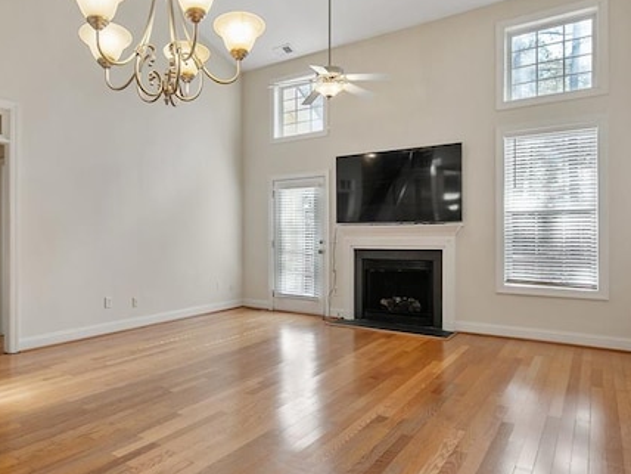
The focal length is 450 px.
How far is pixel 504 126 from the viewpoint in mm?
5701

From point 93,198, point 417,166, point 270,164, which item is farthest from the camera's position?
point 270,164

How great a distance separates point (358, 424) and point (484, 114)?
4320 millimetres

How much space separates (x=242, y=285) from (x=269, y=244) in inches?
36.5

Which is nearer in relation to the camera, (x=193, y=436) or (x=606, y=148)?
(x=193, y=436)

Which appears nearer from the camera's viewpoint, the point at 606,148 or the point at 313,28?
the point at 606,148

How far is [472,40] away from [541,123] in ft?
4.47

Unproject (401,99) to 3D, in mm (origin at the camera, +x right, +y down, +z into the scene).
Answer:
(1126, -1853, 6356)

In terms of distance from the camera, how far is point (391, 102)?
6.43 meters

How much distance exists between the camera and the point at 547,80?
5590 mm

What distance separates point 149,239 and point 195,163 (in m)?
1.47

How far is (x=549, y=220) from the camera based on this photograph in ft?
18.1

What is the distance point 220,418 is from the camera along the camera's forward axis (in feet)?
9.59

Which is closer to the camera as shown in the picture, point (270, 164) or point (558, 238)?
point (558, 238)

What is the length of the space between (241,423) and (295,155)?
5.01 m

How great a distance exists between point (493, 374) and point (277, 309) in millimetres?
3874

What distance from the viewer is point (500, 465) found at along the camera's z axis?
2.48 meters

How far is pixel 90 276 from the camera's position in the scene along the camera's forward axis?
17.0 feet

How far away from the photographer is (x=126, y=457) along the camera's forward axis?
2.33 metres

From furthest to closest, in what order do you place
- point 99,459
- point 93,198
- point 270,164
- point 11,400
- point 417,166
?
point 270,164
point 417,166
point 93,198
point 11,400
point 99,459

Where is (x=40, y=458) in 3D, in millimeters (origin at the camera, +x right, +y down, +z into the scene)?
(-1499, 1208, 2256)

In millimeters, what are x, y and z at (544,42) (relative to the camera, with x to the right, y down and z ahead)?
(2587, -2234, 5640)

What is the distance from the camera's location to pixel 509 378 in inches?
159
